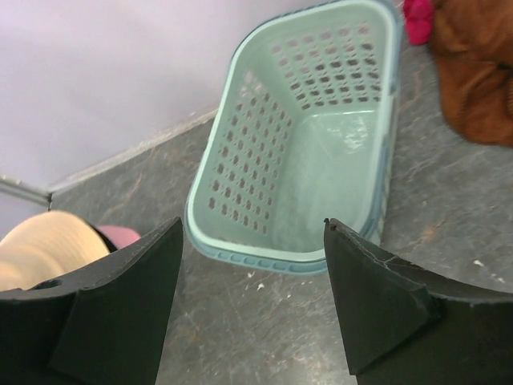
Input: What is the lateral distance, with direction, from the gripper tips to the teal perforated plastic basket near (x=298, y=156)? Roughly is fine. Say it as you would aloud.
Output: right: three inches
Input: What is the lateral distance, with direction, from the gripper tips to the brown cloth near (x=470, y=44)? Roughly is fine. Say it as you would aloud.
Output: right: ten inches
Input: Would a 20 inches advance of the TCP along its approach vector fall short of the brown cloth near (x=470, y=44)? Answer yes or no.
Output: no
